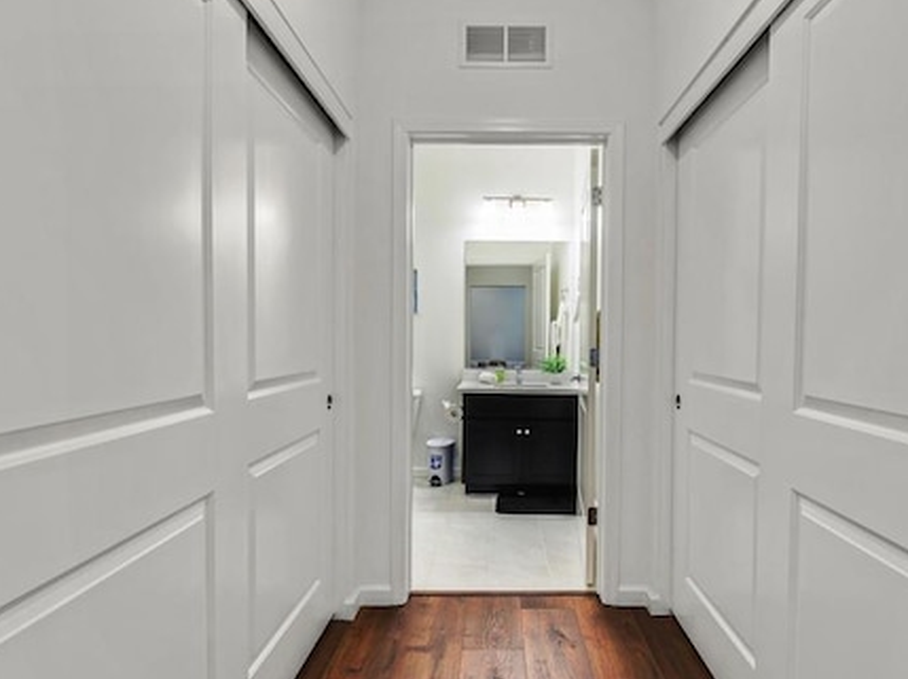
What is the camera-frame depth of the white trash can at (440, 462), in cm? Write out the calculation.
Opposite edges: (441, 437), (440, 486)
True size across the line of sight ≈ 35.0 cm
Size in the image = √((441 − 440)² + (486 − 437)²) = 49 px
Focal length ≈ 640 px
Distance from the camera = focal length × true size ÷ size in the image = 640 × 35.0 ÷ 49 = 457.1 cm
